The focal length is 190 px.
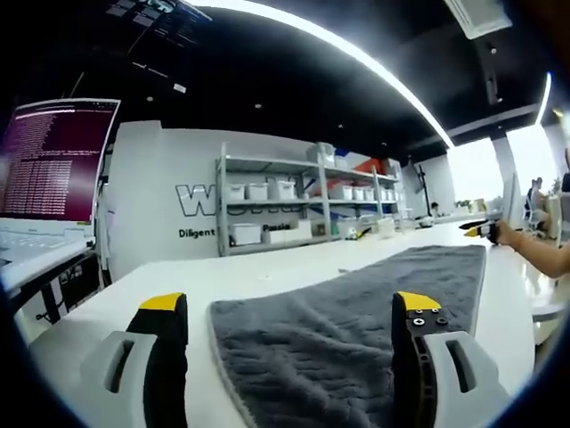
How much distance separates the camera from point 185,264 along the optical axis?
0.810m

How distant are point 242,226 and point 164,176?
1396 mm

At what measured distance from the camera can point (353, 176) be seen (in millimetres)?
3640

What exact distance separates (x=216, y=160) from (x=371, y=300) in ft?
9.672

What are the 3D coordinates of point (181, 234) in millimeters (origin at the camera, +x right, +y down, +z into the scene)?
(-1514, 293, 2350)

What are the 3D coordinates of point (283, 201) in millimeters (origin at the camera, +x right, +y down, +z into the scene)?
(-68, -149, 2506)

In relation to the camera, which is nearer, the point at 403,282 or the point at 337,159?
the point at 403,282

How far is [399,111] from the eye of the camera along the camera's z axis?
281.0cm

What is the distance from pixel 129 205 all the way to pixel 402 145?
5.885 metres

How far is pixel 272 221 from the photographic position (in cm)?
309.2

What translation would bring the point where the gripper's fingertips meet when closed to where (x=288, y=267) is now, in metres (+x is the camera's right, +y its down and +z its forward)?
(0.000, 0.139, 0.513)

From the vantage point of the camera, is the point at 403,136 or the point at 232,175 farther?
the point at 403,136

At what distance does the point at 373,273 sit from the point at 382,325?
248 mm

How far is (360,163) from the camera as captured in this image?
4.534 meters

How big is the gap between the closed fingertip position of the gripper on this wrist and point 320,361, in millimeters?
92

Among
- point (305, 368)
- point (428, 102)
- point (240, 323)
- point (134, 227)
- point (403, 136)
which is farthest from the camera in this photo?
point (403, 136)

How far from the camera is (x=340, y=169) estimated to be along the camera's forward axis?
320.6cm

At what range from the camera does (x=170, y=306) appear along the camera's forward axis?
81 millimetres

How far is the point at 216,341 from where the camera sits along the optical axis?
170 millimetres

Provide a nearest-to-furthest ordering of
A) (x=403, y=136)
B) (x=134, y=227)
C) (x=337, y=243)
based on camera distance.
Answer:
(x=337, y=243)
(x=134, y=227)
(x=403, y=136)

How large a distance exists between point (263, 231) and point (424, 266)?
2.725 metres

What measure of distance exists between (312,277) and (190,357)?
0.376 m

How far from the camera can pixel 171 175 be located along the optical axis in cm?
233.9

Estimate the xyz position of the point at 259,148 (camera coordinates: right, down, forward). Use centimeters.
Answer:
(-51.0, -113.2, 315.6)

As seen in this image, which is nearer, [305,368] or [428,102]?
[305,368]

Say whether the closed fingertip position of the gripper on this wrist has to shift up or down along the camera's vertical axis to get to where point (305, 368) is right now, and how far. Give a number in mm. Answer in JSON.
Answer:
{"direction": "down", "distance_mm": 87}

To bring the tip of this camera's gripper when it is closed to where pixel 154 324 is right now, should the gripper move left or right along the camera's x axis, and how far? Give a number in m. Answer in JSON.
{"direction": "left", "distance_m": 0.067}
